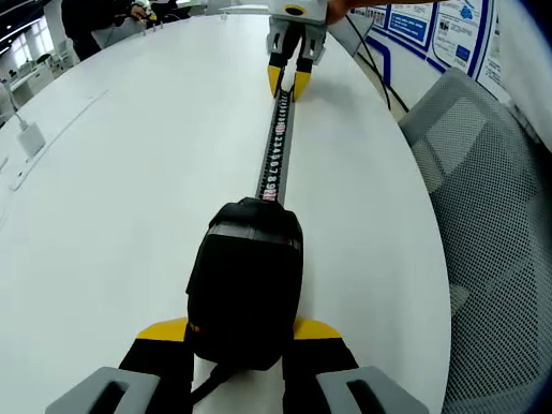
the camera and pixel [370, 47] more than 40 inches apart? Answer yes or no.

yes

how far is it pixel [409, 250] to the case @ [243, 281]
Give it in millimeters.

183 millimeters

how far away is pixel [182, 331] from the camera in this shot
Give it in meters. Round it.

0.08 meters

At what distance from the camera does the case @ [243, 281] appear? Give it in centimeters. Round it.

7 centimeters

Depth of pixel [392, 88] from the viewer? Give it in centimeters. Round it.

227 centimeters

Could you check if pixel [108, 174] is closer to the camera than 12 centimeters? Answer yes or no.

no

